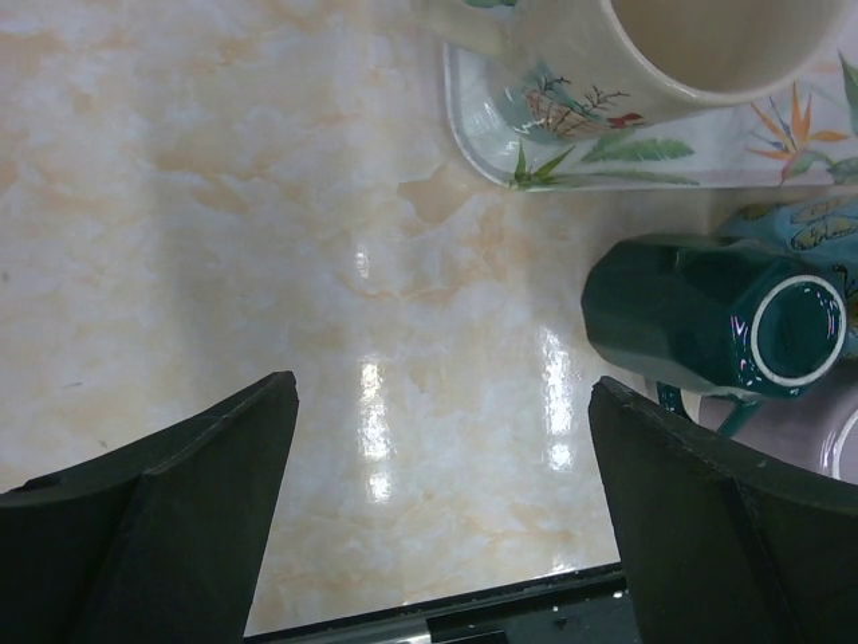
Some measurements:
Query: If this photo were rotated 180 degrees, which would then sit nearer the bottom edge, the cream mug @ (591,67) or the dark green mug @ (713,315)? Answer in JSON.
Result: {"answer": "the cream mug"}
Query: If the gripper moved sideways into the dark green mug @ (713,315), which side of the gripper, right or left, would trail behind the contact, as the camera sees it? Answer in JSON.
Result: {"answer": "left"}
Query: Because of the dark green mug @ (713,315), which side of the frame is the risky lane, left or right? Answer in JSON.
Result: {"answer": "right"}
Query: After a horizontal flip of this photo, the cream mug @ (591,67) would be on which side of the gripper: right or left? Answer in JSON.
Result: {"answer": "left"}
